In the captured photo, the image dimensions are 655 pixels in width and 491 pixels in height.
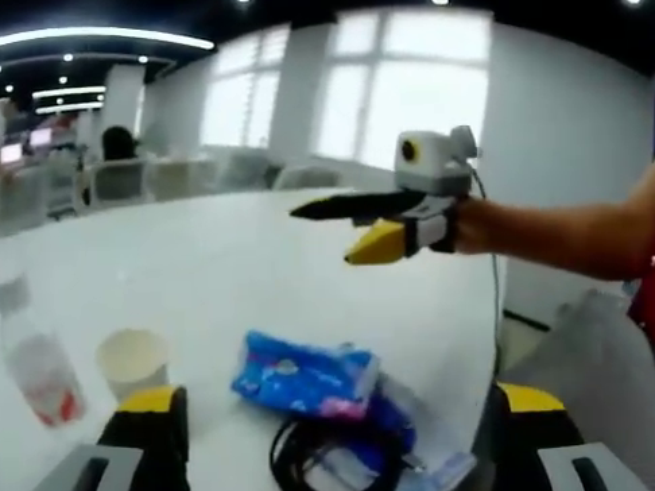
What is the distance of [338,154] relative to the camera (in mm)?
2839

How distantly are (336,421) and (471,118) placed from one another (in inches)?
99.96

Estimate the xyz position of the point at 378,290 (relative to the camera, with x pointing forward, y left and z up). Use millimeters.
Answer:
(548, -99, -87)

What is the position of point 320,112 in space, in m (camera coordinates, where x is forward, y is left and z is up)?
(2.864, 0.088, 1.440)

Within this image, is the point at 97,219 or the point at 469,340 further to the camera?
the point at 97,219

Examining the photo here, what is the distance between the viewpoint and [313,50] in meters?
2.758

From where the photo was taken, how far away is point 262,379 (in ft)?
0.818

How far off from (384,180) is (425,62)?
1.240m

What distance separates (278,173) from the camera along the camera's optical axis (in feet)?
9.052

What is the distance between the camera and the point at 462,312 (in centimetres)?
50.7

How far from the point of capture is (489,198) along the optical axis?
6.850 ft

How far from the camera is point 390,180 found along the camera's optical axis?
259.2cm

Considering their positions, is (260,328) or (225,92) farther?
(225,92)

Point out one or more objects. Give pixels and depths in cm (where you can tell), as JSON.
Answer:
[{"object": "white table", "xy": [205, 263], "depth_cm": 55.0}, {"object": "black cable coil", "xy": [329, 463]}]

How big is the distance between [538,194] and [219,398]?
248.0cm

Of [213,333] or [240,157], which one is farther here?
[240,157]

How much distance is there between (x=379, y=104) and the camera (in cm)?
249.9

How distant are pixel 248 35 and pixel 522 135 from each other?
12.325ft
